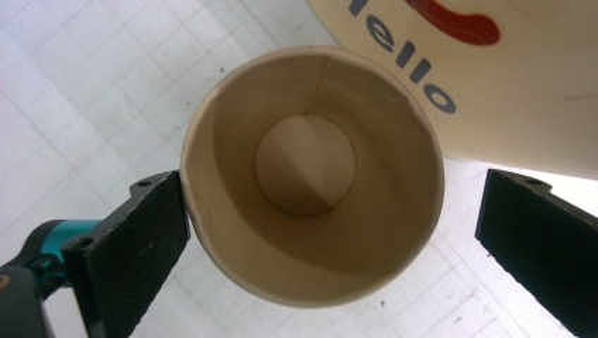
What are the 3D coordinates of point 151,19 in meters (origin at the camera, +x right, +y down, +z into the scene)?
(-0.076, -0.078, 0.158)

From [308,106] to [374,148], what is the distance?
3.7cm

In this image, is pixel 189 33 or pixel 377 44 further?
pixel 189 33

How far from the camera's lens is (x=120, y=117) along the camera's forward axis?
6.31 inches

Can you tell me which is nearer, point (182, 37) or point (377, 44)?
point (377, 44)

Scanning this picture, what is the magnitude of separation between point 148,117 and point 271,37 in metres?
0.077

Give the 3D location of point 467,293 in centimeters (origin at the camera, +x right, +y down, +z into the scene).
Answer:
(9.4, 7.0, 16.9)

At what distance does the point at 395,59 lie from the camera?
0.386 feet

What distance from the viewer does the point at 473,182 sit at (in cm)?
16.6

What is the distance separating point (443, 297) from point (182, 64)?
0.622 feet

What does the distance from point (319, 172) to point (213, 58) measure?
81 mm

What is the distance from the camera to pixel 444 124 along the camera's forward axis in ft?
0.416

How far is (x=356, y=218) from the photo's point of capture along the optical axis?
0.418 ft

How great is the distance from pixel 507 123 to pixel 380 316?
0.124 m

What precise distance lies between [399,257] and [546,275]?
0.032 metres

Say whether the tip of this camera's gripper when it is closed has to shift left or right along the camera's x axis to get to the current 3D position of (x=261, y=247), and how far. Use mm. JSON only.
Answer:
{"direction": "left", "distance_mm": 22}

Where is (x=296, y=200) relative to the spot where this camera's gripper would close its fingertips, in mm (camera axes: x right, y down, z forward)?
(-10, 10, 49)

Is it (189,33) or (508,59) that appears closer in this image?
(508,59)

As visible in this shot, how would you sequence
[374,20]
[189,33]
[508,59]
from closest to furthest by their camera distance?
[508,59]
[374,20]
[189,33]

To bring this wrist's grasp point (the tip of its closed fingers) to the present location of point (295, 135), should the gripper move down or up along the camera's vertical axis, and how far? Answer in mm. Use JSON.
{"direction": "up", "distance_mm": 24}

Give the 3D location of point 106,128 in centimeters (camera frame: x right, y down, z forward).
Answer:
(-10.1, -2.1, 16.1)

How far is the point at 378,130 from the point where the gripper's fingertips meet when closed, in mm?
30

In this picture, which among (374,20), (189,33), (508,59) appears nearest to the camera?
(508,59)

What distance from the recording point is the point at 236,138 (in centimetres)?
11.7

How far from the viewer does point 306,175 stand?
6.34 inches

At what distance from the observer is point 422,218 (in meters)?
0.087

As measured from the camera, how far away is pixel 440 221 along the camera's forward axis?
16.7 cm
